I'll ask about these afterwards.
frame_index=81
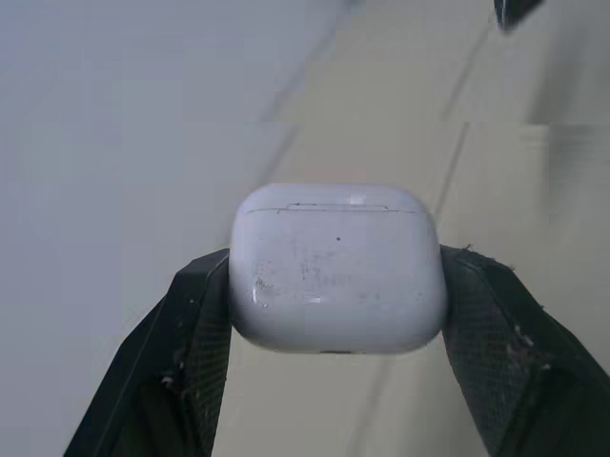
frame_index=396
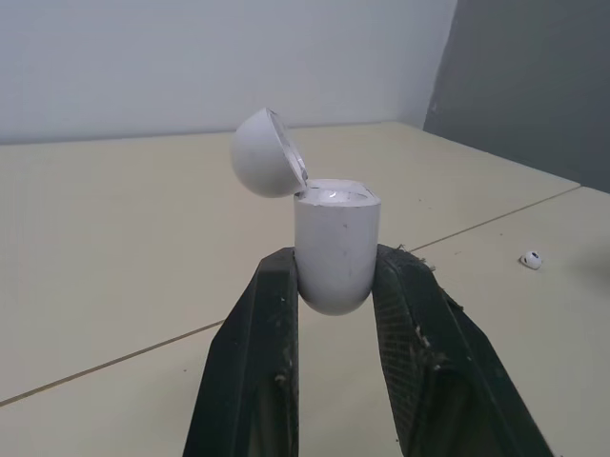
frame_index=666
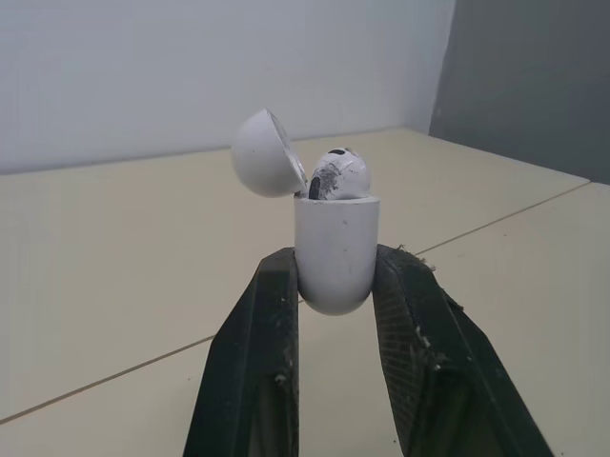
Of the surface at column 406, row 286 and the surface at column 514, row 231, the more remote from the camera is the surface at column 514, row 231.
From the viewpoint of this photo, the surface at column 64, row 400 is nineteen centimetres away.
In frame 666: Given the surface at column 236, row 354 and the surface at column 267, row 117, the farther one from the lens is the surface at column 267, row 117.
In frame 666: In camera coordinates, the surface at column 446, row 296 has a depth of seven centimetres.
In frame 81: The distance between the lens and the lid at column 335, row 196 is nine centimetres.
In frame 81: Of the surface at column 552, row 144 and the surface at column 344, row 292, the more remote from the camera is the surface at column 552, row 144.
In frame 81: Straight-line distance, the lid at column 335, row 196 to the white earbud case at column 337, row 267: two centimetres.
